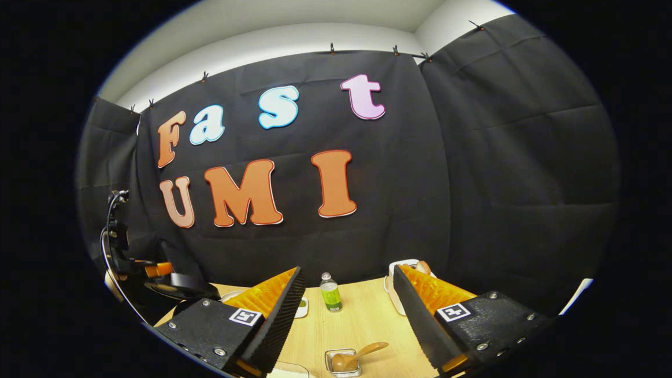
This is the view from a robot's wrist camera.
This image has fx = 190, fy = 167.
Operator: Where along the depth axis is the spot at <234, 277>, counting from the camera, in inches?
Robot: 29in.
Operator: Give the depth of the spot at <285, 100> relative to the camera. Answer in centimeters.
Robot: 71cm.
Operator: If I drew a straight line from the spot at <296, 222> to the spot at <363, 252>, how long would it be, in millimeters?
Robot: 333mm.
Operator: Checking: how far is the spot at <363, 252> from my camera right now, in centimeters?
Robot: 78cm.
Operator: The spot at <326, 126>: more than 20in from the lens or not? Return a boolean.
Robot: True
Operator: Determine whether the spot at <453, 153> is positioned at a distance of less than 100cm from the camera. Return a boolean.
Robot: True
